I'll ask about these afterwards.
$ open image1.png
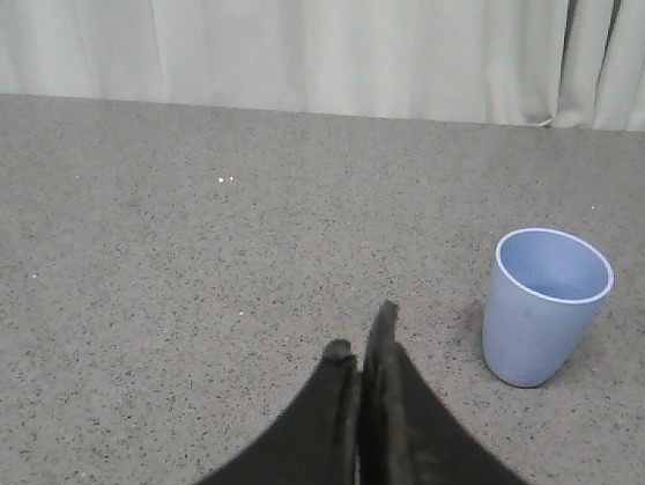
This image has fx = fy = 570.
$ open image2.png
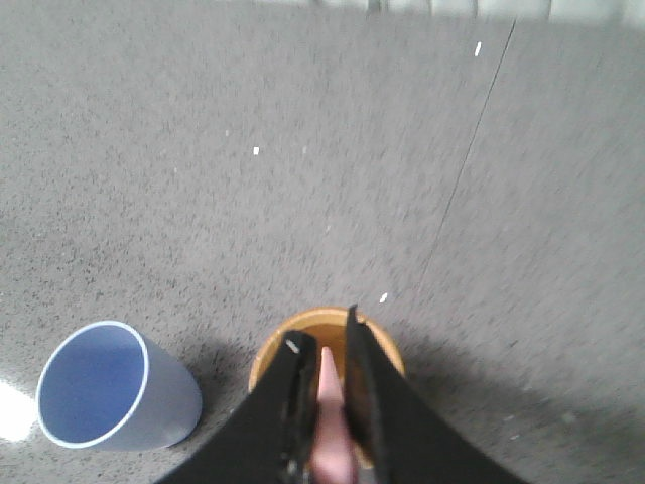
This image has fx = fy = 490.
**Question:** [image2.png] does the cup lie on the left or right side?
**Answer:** left

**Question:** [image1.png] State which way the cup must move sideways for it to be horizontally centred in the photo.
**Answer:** left

